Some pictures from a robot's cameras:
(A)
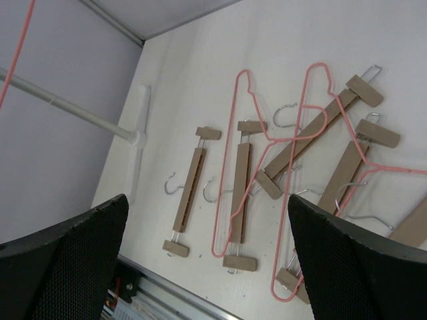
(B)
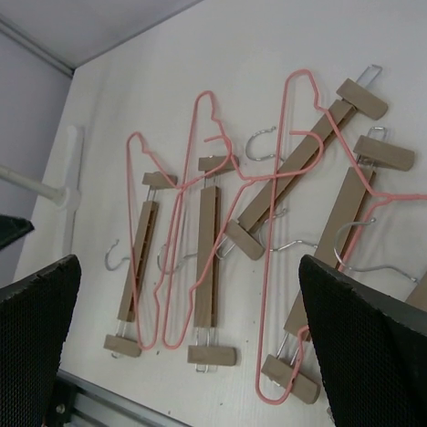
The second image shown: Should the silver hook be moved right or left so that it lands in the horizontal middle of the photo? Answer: left
